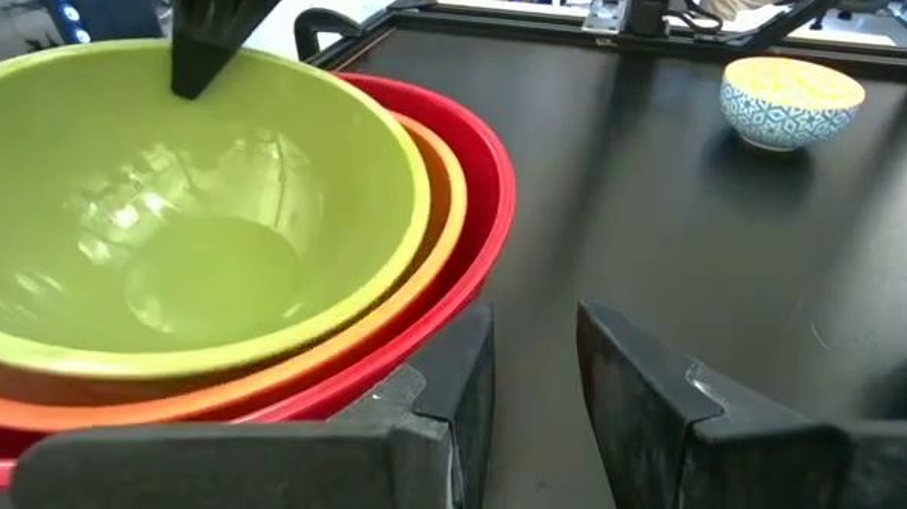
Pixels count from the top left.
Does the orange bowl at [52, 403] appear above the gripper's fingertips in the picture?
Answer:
no
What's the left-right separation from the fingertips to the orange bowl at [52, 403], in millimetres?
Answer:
left by 130
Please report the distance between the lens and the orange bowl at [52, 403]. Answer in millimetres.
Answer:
135
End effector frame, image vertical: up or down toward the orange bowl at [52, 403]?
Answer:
down
